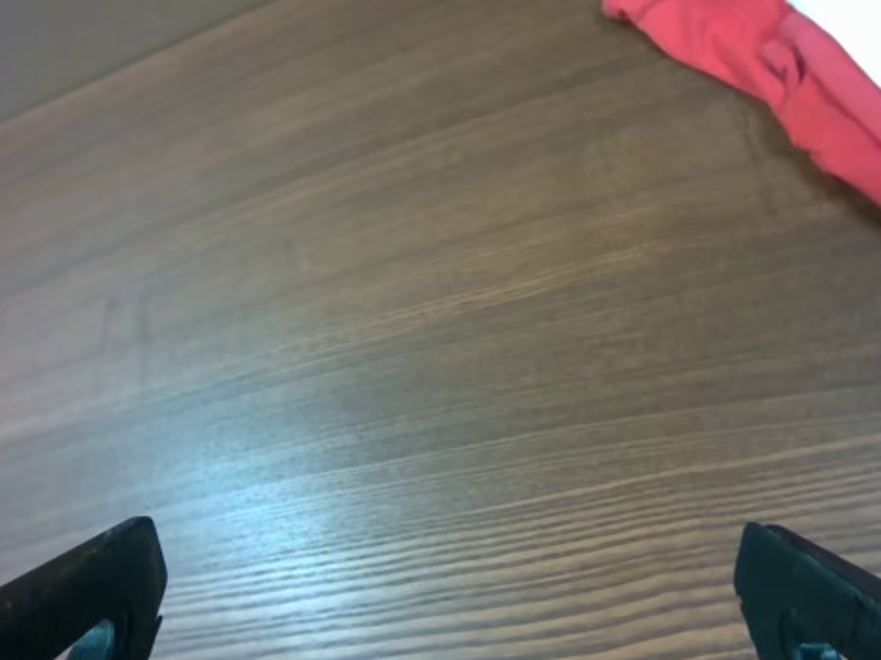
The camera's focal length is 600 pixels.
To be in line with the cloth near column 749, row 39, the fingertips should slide 175 mm to the right.
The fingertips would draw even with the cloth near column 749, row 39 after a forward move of 338 mm.
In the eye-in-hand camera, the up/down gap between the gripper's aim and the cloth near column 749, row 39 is 83 mm up.
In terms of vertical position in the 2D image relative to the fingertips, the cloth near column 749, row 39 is further up.
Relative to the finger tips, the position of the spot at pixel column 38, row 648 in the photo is lower.
